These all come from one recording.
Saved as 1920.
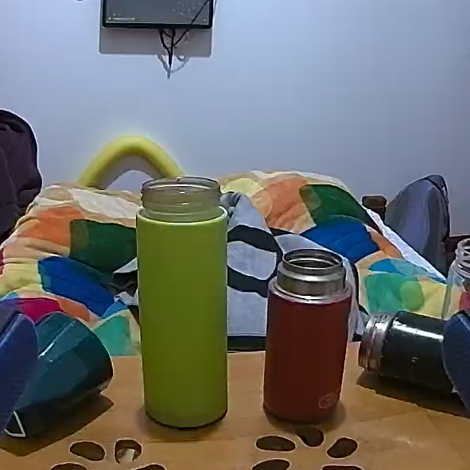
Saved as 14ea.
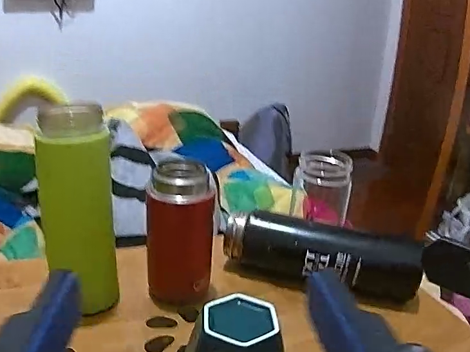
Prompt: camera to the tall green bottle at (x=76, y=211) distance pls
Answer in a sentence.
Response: The camera is 30.0 cm from the tall green bottle at (x=76, y=211).

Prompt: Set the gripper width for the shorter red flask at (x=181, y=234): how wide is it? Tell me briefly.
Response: Looks like 5.9 cm.

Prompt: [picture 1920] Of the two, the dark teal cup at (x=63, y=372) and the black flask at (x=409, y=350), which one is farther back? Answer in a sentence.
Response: The more distant is the black flask.

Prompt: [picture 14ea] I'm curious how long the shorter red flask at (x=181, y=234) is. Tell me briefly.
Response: About 13.7 cm, I think.

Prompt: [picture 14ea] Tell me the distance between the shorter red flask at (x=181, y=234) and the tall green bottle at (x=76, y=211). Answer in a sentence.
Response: I get 8.8 cm.

